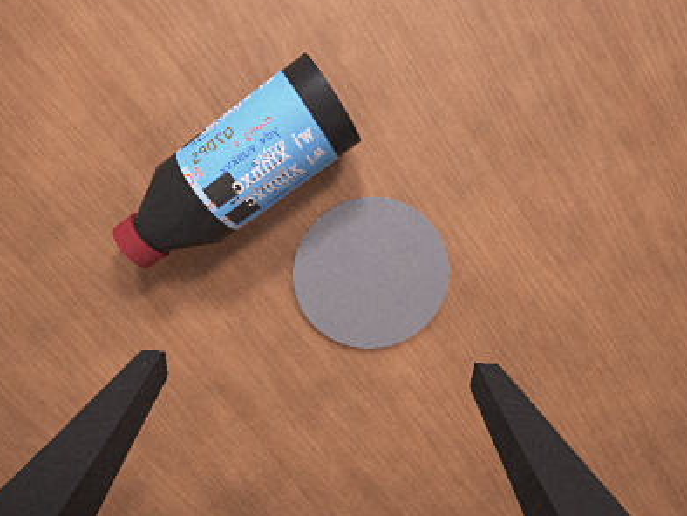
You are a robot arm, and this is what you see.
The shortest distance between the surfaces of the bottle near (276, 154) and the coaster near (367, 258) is 1.1 inches.
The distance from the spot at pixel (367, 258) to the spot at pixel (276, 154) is 3.7 inches.
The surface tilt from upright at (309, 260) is 90°.
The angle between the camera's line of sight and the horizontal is 77°.
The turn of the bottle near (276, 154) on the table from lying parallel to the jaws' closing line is 37°.
